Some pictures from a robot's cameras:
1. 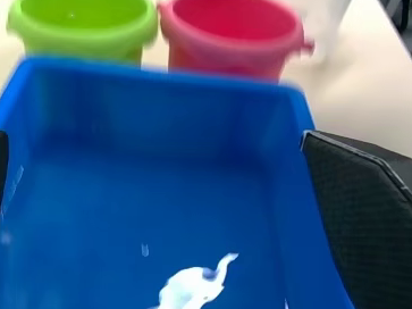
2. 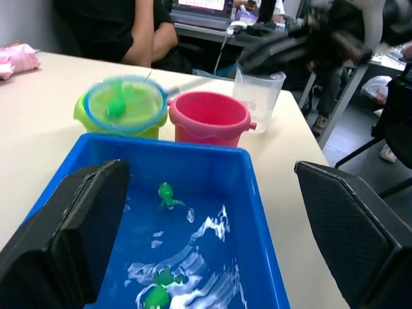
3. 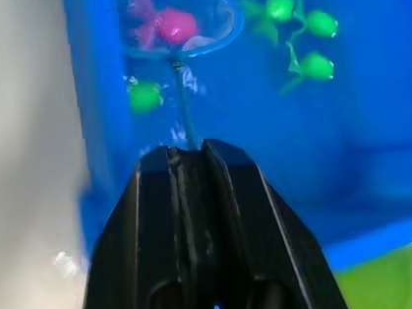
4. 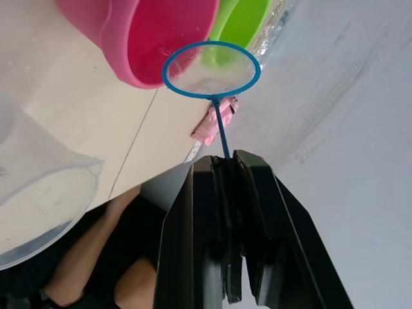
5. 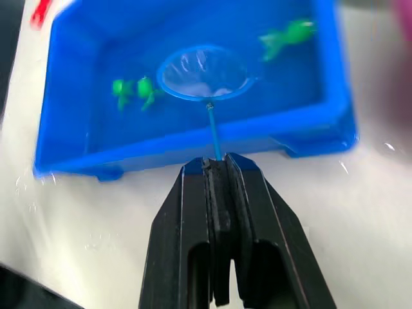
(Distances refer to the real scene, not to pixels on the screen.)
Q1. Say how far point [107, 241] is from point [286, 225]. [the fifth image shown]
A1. 29.4 cm

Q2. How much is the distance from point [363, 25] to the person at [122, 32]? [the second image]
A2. 78.2 cm

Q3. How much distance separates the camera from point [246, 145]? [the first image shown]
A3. 31.6 cm

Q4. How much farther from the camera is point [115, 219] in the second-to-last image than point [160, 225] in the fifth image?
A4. 81.2 cm

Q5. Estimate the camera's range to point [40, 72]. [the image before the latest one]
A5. 22.2 cm

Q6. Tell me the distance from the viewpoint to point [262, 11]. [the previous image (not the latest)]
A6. 28.2 cm

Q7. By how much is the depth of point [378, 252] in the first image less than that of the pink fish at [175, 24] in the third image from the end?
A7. 11.4 cm

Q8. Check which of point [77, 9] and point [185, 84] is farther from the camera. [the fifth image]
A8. point [77, 9]

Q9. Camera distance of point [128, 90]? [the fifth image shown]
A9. 29.9 cm

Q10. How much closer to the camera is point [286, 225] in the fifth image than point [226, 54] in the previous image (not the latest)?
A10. 13.9 cm

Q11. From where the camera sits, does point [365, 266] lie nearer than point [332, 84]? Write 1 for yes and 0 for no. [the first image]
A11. 1

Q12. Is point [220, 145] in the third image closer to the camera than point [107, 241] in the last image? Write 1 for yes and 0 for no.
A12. 1

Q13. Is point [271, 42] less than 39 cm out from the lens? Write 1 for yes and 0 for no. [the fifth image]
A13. 1

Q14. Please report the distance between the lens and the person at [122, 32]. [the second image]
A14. 82.0 cm

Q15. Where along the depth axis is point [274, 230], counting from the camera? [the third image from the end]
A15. 6.4 cm

